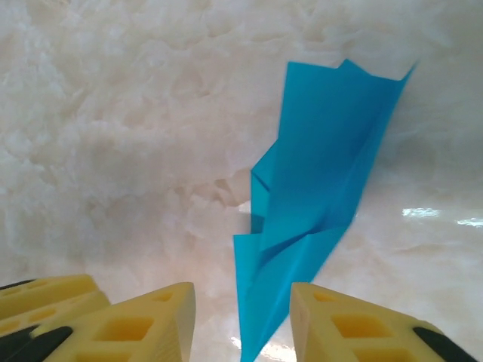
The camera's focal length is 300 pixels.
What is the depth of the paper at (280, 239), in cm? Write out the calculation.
Physical span ~ 19.3 cm
Edge pixels: (241, 340), (351, 62)
Span in the image = sqrt((351 - 241)**2 + (340 - 62)**2) = 299 px
Depth = focal length * physical span / span in the image = 300 * 19.3 / 299 = 19.4 cm
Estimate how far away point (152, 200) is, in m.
0.24
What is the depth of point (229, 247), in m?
0.21
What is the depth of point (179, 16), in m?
0.23
